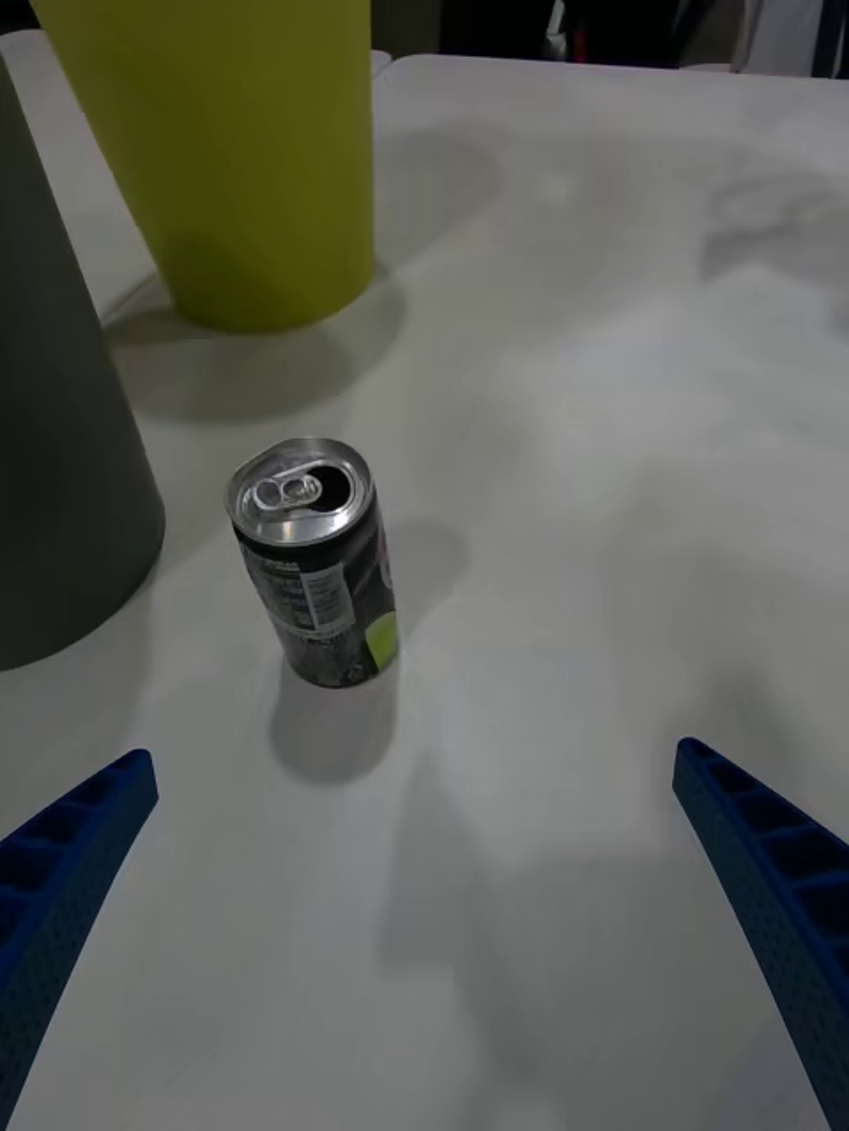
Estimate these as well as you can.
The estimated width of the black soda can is 0.05 m.
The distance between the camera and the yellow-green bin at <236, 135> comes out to 0.38 m.
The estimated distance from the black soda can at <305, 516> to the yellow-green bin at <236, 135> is 0.27 m.
